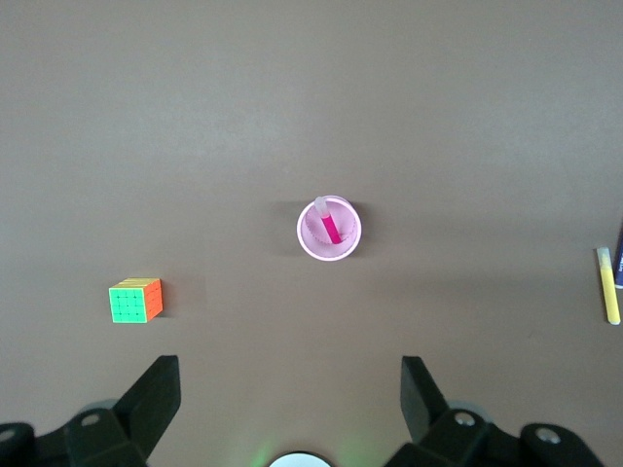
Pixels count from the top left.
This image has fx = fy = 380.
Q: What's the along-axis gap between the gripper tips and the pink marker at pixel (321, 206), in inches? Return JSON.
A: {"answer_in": 14.0}
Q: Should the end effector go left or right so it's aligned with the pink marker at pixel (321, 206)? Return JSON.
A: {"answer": "right"}
